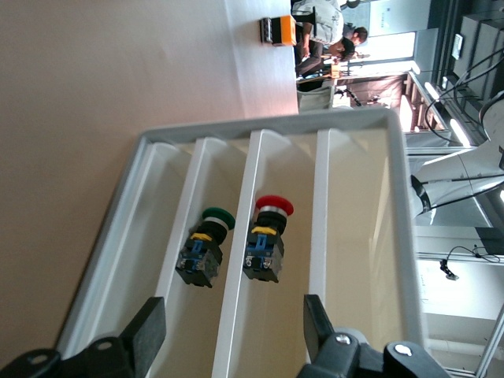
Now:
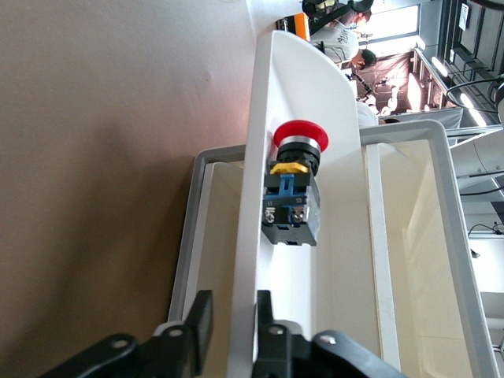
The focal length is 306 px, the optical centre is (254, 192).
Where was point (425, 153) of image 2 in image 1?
[382, 146]
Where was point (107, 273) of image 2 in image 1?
out of view
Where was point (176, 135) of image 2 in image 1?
[109, 106]
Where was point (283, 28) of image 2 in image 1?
[267, 29]
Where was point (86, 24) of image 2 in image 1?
out of view
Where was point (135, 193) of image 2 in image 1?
[36, 160]
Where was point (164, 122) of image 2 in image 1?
[91, 88]
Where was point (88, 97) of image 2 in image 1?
out of view
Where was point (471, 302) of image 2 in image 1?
[410, 312]
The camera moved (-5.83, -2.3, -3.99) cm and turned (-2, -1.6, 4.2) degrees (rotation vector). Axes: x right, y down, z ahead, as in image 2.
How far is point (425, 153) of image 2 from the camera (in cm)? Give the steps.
Same point in image 1: (382, 146)
Lens distortion: small
With the camera's turn undone = (382, 146) rotated by (2, 1.6, -4.2) degrees = (389, 125)
Parallax in x = 389 − 425 = -36 px
Pixels from centre = 389 − 254 = 135 px
Depth = (focal length × move right − pixels from centre × move ahead) ÷ parallax = (306 × (-5.83) − 135 × (-3.99)) ÷ (-36) = (-1783.98 − (-538.65)) ÷ (-36) = -1245.33 ÷ (-36) = 34.6 cm
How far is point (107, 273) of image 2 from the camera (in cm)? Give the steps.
Same point in image 1: out of view, so can't triangulate
Depth by eye ≈ 25.0 cm
